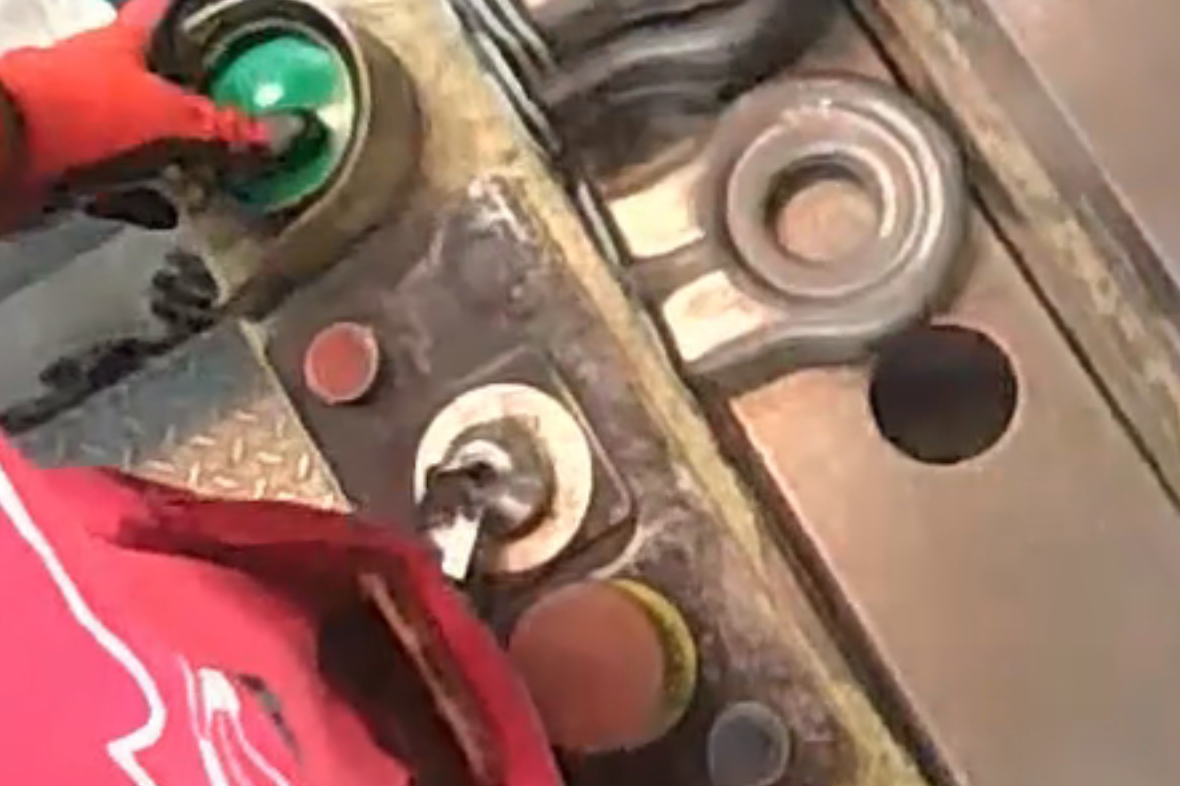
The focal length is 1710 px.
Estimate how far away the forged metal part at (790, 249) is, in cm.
59.6
